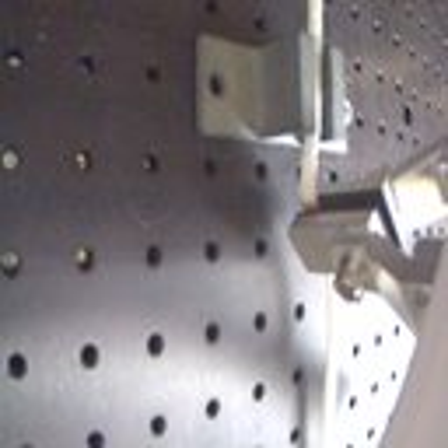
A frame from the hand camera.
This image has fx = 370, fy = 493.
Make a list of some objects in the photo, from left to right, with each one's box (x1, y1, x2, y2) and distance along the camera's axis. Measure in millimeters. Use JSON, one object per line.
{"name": "perforated metal panel", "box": [0, 0, 448, 448], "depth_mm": 130}
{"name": "metal bracket", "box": [196, 35, 346, 154], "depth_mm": 145}

